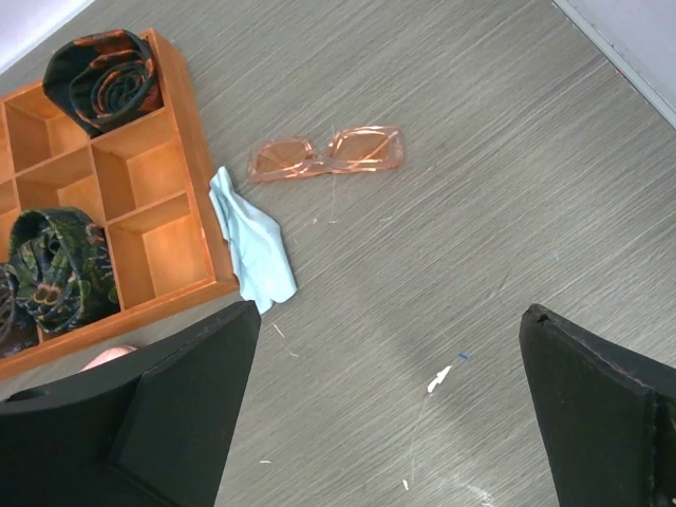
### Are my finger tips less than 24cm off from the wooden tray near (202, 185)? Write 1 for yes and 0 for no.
0

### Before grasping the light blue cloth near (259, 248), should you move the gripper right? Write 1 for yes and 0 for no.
0

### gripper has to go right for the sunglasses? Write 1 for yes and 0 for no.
0

